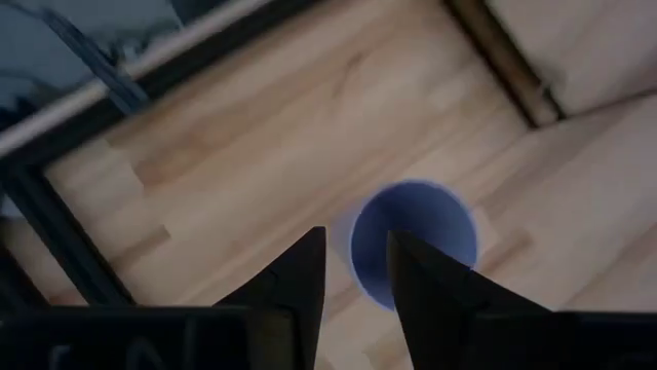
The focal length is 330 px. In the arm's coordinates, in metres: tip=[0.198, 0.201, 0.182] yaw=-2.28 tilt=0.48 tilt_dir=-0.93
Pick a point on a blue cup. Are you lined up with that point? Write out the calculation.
Blue cup: at (416, 207)
Going straight down, the gripper lands at: (318, 234)
Error right in the image ≈ 0.053 m
Error up in the image ≈ 0.018 m
Image right, in the arm's axes = (cos(yaw), sin(yaw)) = (cos(-2.28), sin(-2.28)) = (-0.651, -0.759)
Image up, in the arm's axes = (-sin(yaw), cos(yaw)) = (0.759, -0.651)
Move = error right · image right + error up · image up = 0.053 · (-0.651, -0.759) + 0.018 · (0.759, -0.651) = (-0.021, -0.052) m
Target = tip + move = (0.198, 0.201) + (-0.021, -0.052) = (0.177, 0.149) m
Length of the move = √((-0.021)² + (-0.052)²) = 0.056 m
Lined up (within 0.02 m)? 0.056 ≥ 0.02, so no
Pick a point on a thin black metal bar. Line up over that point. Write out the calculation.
Thin black metal bar: at (31, 191)
Going straight down, the gripper lands at: (318, 234)
Error right in the image ≈ -0.230 m
Error up in the image ≈ 0.035 m
Image right, in the arm's axes = (cos(yaw), sin(yaw)) = (cos(-2.28), sin(-2.28)) = (-0.651, -0.759)
Image up, in the arm's axes = (-sin(yaw), cos(yaw)) = (0.759, -0.651)
Move = error right · image right + error up · image up = -0.230 · (-0.651, -0.759) + 0.035 · (0.759, -0.651) = (0.176, 0.152) m
Target = tip + move = (0.198, 0.201) + (0.176, 0.152) = (0.374, 0.353) m
Length of the move = √(0.176² + 0.152²) = 0.233 m
Lined up to begin with (within 0.02 m)? 0.233 ≥ 0.02, so no
